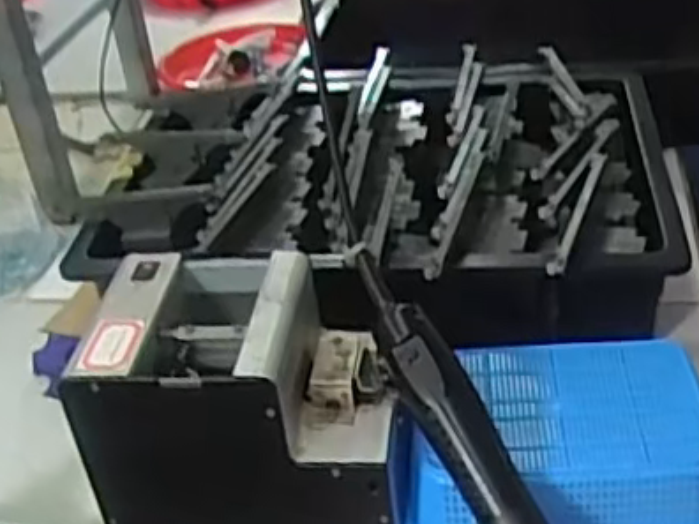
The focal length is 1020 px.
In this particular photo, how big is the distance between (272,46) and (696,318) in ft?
2.59

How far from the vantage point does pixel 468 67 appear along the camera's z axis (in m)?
0.93

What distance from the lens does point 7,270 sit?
0.97 metres

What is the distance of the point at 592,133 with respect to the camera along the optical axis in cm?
80.4

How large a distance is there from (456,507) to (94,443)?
8.51 inches

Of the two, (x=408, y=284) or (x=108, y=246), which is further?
(x=108, y=246)

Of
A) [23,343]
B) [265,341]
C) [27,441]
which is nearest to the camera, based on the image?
[265,341]

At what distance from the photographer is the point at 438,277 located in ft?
2.25

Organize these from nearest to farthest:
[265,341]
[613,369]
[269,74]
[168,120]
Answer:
[265,341] → [613,369] → [168,120] → [269,74]

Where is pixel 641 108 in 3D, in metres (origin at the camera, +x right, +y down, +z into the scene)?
(0.263, -0.138, 0.905)

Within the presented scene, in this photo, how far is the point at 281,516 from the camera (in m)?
0.61

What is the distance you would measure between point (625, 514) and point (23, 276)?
61.4 centimetres

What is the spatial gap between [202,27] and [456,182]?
1.00m

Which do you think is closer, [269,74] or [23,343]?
[23,343]

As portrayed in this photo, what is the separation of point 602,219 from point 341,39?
0.72 meters

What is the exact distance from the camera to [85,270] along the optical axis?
761 millimetres

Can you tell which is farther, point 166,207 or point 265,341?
point 166,207

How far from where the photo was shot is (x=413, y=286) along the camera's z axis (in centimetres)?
71.0

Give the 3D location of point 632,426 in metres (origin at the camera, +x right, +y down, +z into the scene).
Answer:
(0.173, 0.100, 0.612)

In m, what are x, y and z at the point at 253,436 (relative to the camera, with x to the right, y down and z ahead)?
(-0.054, 0.099, 0.575)

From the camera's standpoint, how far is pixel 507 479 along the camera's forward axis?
0.56 meters

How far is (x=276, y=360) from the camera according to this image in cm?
57.5

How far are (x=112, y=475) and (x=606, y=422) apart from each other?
0.30 m
